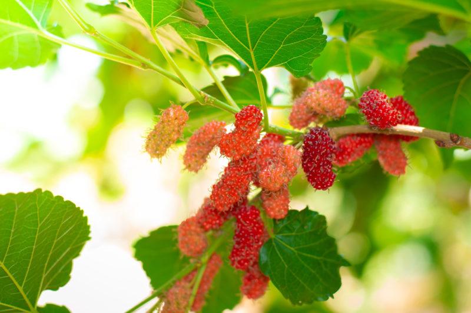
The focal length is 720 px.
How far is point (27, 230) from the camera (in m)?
0.27
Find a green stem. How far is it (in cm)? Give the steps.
Pixel: (351, 68)
Endpoints: (345, 42), (357, 96)
Span in pixels = √((357 − 345)² + (96 − 42)²) = 55 px
Actual span ≈ 2.6 cm
Depth = focal length × actual span / span in pixels = 720 × 2.6 / 55 = 34.0 cm
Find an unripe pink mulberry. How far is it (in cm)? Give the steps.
Pixel: (318, 158)
Endpoints: (316, 127), (321, 189)
Span in pixels = √((321 − 316)² + (189 − 127)²) = 62 px
Actual span ≈ 2.3 cm
Depth = focal length × actual span / span in pixels = 720 × 2.3 / 62 = 26.7 cm
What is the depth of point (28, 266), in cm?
27.3
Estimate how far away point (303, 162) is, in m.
0.27
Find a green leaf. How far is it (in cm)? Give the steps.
Pixel: (302, 257)
Endpoints: (290, 210), (312, 301)
Span in pixels = √((312 − 290)² + (301 − 210)²) = 94 px
Actual span ≈ 3.7 cm
Depth = focal length × actual span / span in pixels = 720 × 3.7 / 94 = 28.3 cm
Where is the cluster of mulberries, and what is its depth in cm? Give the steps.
Pixel: (318, 103)
Endpoints: (289, 120), (344, 88)
Span in pixels = √((344 − 289)² + (120 − 88)²) = 64 px
Actual span ≈ 2.6 cm
Depth = focal length × actual span / span in pixels = 720 × 2.6 / 64 = 29.2 cm
